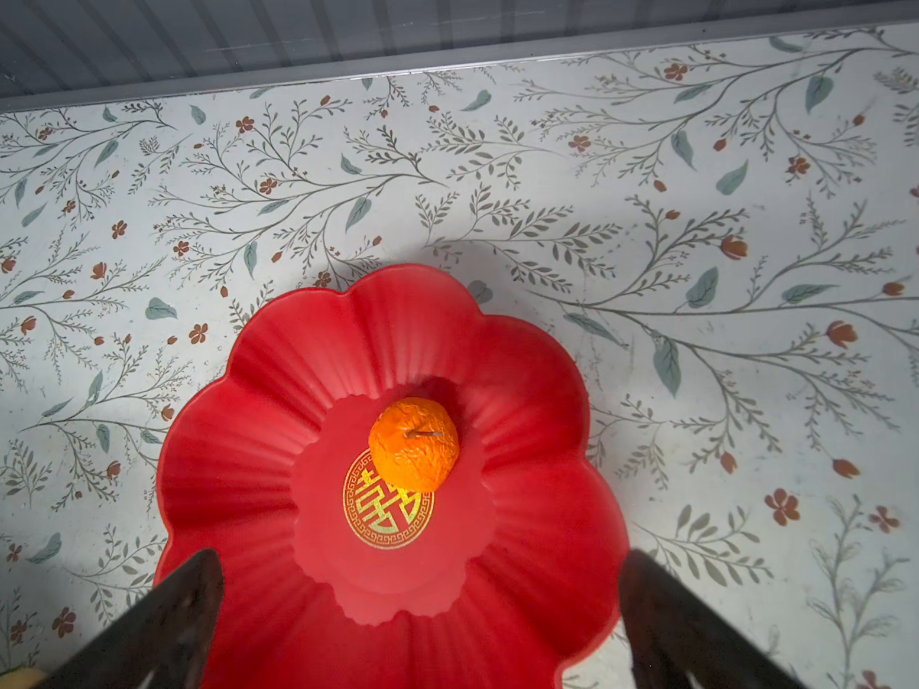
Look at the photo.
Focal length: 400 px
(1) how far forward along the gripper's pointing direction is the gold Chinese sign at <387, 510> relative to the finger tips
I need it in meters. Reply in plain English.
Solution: In the gripper's forward direction, the gap from the tips to the gold Chinese sign at <387, 510> measures 0.12 m.
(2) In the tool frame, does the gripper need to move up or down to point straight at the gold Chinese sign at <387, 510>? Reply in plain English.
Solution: In the end effector's frame, pointing straight at the gold Chinese sign at <387, 510> requires the gripper to move down.
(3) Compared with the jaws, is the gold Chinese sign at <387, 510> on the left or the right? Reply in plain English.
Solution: The lateral correction needed for the gold Chinese sign at <387, 510> is to the left.
